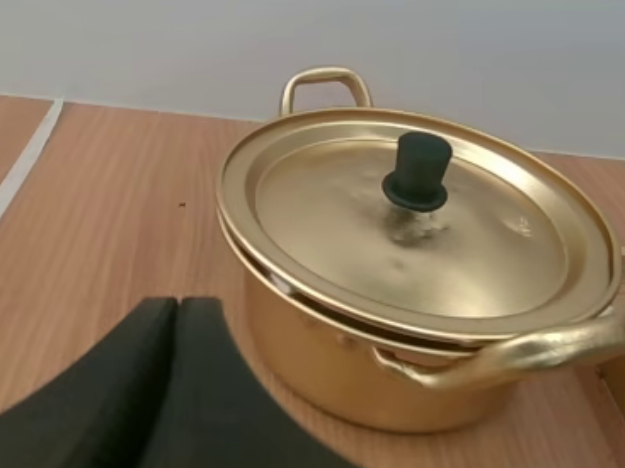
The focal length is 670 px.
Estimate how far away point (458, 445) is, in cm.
26.8
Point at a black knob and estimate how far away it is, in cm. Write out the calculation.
Location: (412, 188)
Edges: (412, 210), (421, 134)
Size in pixels = √((421 − 412)² + (210 − 134)²) = 77 px
Actual size ≈ 3.2 cm
Distance = focal length × actual size / size in pixels = 670 × 3.2 / 77 = 27.8 cm
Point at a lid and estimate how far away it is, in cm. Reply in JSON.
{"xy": [416, 223], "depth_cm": 26.7}
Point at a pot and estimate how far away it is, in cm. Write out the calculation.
Location: (431, 269)
Edges: (219, 185), (598, 360)
Size in pixels = √((598 − 219)² + (360 − 185)²) = 417 px
Actual size ≈ 15.3 cm
Distance = focal length × actual size / size in pixels = 670 × 15.3 / 417 = 24.6 cm
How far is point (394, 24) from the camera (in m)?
0.452
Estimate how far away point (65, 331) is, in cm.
30.2
